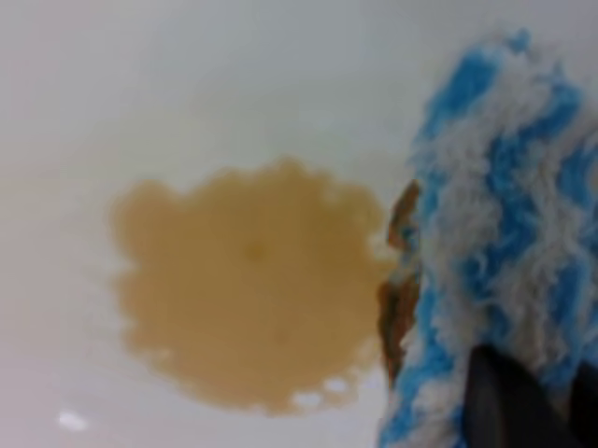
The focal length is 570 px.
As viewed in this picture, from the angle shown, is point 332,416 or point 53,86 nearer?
point 53,86

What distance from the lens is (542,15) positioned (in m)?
0.186

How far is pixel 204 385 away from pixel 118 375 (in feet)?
0.095

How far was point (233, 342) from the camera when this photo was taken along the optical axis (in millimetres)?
195

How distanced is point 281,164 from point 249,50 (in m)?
0.036

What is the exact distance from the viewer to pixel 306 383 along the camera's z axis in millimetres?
201

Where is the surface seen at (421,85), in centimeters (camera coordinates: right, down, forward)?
(4.3, -5.1, 18.6)

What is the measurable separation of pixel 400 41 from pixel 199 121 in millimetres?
69

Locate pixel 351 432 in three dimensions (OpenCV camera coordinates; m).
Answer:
(0.023, 0.070, 0.207)

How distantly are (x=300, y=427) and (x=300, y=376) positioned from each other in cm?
1.9

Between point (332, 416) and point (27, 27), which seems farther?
point (332, 416)

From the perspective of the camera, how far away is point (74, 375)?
19.1 centimetres

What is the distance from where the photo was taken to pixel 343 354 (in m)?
0.201

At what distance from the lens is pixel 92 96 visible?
0.175 m

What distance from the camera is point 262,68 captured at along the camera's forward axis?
0.586 feet

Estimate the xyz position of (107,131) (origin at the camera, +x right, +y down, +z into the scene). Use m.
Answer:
(-0.056, -0.034, 0.177)

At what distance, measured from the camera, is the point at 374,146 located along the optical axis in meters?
0.188

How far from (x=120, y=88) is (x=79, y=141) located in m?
0.021

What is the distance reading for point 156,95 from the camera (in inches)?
6.96

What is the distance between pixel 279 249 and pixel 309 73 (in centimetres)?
5.8
